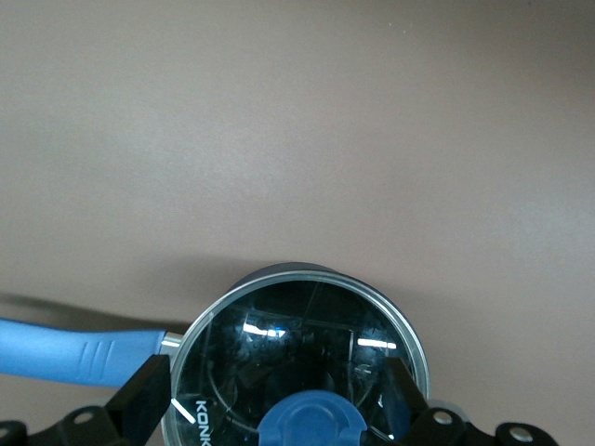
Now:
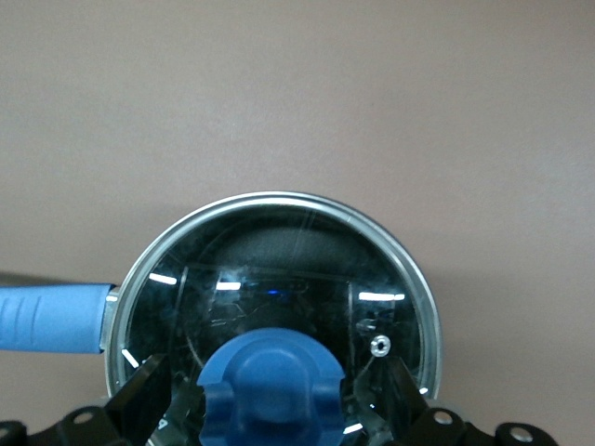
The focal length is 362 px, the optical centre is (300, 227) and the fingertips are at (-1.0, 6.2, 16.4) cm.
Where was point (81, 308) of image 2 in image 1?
[142, 350]
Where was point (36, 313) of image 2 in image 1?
[108, 355]
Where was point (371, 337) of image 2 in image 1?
[366, 380]
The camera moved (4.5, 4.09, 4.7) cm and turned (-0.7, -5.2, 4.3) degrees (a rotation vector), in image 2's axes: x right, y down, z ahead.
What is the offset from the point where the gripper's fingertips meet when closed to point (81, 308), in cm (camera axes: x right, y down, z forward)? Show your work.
In image 1: (142, 350)
Lens distortion: small
With the camera's turn undone = (142, 350) rotated by (0.7, 5.2, -4.3) degrees = (189, 351)
Parallax in x = 189 - 81 = 108 px
Pixels from centre = 189 - 300 = -111 px
Depth = (focal length * move right - pixels from centre * move ahead) / parallax = (362 * 4.5 - (-111) * 4.7) / 108 = (1629 - (-521.7)) / 108 = 2150.7 / 108 = 19.9 cm
Right of the camera ~ -12.2 cm
Down from the camera ~ 4.6 cm
Offset = (right, down, depth) - fingertips = (-12.2, 4.6, 19.9) - (-1.0, 6.2, 16.4) = (-11.2, -1.6, 3.5) cm
Between the fingers? no
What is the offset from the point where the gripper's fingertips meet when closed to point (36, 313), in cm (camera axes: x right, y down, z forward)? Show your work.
In image 1: (108, 355)
Lens distortion: small
With the camera's turn undone = (108, 355) rotated by (0.7, 5.2, -4.3) degrees = (158, 357)
Parallax in x = 158 - 36 = 122 px
Pixels from centre = 158 - 300 = -142 px
Depth = (focal length * move right - pixels from centre * move ahead) / parallax = (362 * 4.5 - (-142) * 4.7) / 122 = (1629 - (-667.4)) / 122 = 2296.4 / 122 = 18.8 cm
Right of the camera ~ -13.9 cm
Down from the camera ~ 4.6 cm
Offset = (right, down, depth) - fingertips = (-13.9, 4.6, 18.8) - (-1.0, 6.2, 16.4) = (-12.9, -1.6, 2.4) cm
Between the fingers? no
